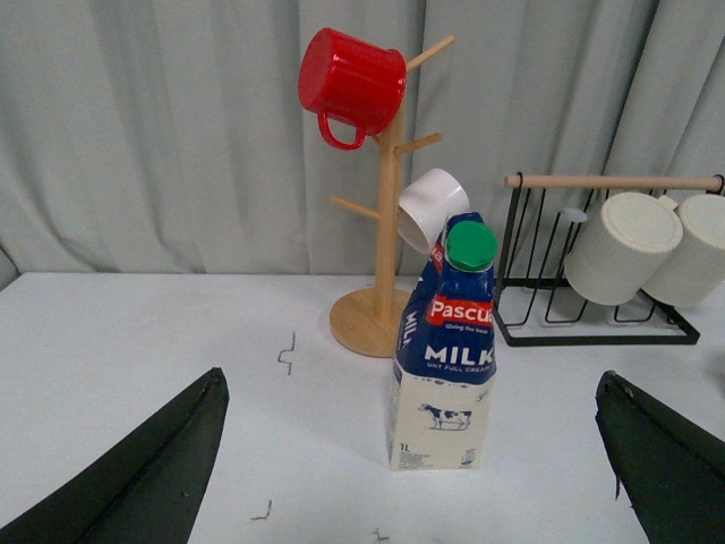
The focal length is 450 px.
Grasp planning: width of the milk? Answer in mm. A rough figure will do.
70 millimetres
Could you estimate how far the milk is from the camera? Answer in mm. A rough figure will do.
298 millimetres
